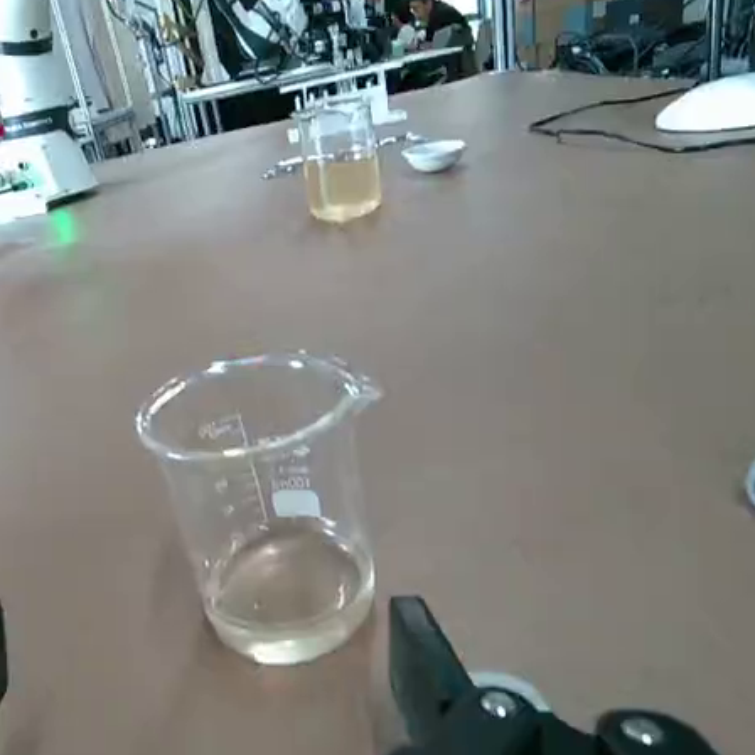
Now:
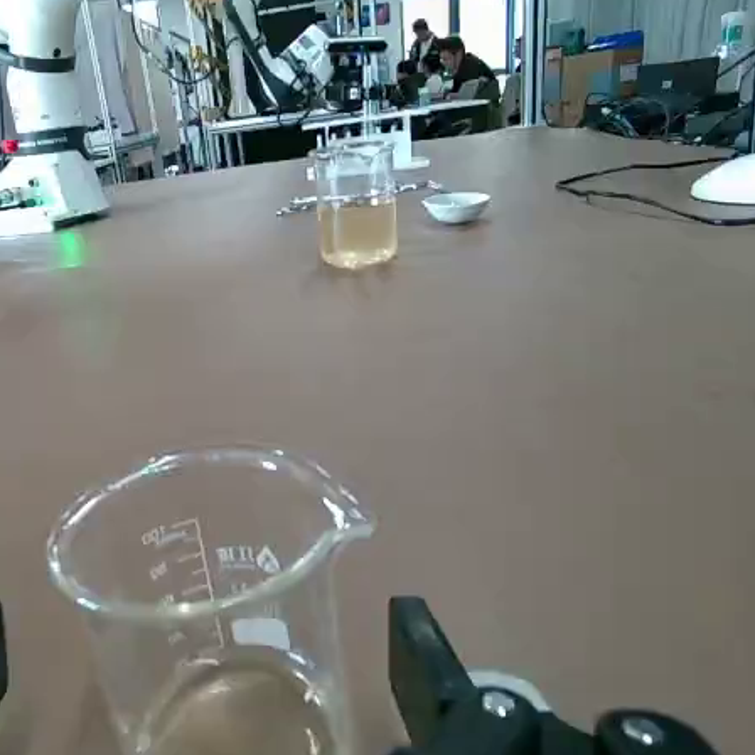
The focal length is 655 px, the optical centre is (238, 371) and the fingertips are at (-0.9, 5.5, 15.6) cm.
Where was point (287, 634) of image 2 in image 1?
[318, 503]
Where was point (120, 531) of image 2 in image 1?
[179, 426]
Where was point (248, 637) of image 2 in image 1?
[286, 509]
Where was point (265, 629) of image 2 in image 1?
[300, 499]
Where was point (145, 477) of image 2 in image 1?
[203, 378]
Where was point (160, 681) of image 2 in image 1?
[223, 539]
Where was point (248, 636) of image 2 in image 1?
[286, 508]
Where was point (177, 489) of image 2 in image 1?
[226, 389]
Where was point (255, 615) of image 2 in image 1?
[292, 487]
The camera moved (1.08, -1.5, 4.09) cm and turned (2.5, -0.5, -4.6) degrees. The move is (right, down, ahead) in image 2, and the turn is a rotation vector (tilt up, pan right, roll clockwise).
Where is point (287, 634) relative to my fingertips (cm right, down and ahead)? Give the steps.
In image 1: (318, 503)
Lens distortion: small
Without the rotation = (318, 503) rotated by (-2.5, 0.5, 4.6) degrees = (313, 539)
Shift in y = 539 − 634 = -95 px
Pixels from centre = 539 − 371 = 168 px
Depth = (focal length × move down − pixels from centre × move ahead) ÷ shift = (655 × (-1.5) − 168 × 4.09) ÷ (-95) = (-982.5 − 687.12) ÷ (-95) = -1669.62 ÷ (-95) = 17.6 cm
Right of the camera = (x − centre x) × depth ÷ focal length = (287 − 238) × 17.6 ÷ 655 = 1.3 cm
Down from the camera = (y − centre y) × depth ÷ focal length = (634 − 371) × 17.6 ÷ 655 = 7.1 cm
Offset = (right, down, depth) − fingertips = (1.3, 7.1, 17.6) − (-0.9, 5.5, 15.6) = (2.2, 1.6, 2.0) cm
Would the fingertips close on that exact spot? no
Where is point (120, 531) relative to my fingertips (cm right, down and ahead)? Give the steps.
In image 1: (179, 426)
Lens distortion: small
Without the rotation = (179, 426) rotated by (-2.5, 0.5, 4.6) degrees = (179, 450)
Shift in y = 450 − 531 = -81 px
Pixels from centre = 450 − 371 = 79 px
Depth = (focal length × move down − pixels from centre × move ahead) ÷ shift = (655 × (-1.5) − 79 × 4.09) ÷ (-81) = (-982.5 − 323.11) ÷ (-81) = -1305.61 ÷ (-81) = 16.1 cm
Right of the camera = (x − centre x) × depth ÷ focal length = (120 − 238) × 16.1 ÷ 655 = -2.9 cm
Down from the camera = (y − centre y) × depth ÷ focal length = (531 − 371) × 16.1 ÷ 655 = 3.9 cm
Offset = (right, down, depth) − fingertips = (-2.9, 3.9, 16.1) − (-0.9, 5.5, 15.6) = (-2.0, -1.6, 0.5) cm
Would the fingertips close on that exact spot? maybe
